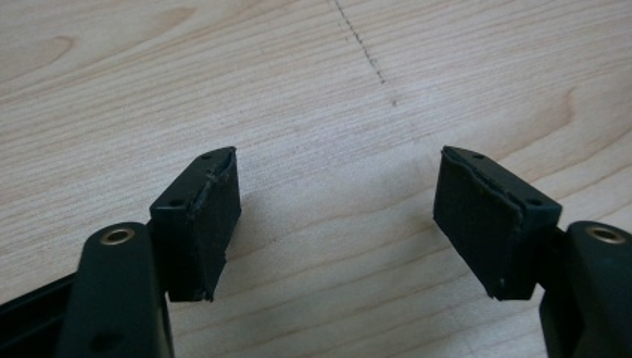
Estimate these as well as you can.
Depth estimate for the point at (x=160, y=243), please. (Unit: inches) 2.6 inches
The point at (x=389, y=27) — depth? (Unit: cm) 14.0 centimetres
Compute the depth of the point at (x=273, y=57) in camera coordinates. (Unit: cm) 13.2 centimetres
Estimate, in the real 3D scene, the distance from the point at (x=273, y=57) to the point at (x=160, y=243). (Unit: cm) 9.2 centimetres
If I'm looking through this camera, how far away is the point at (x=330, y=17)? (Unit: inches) 5.6 inches
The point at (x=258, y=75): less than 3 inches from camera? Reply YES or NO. NO
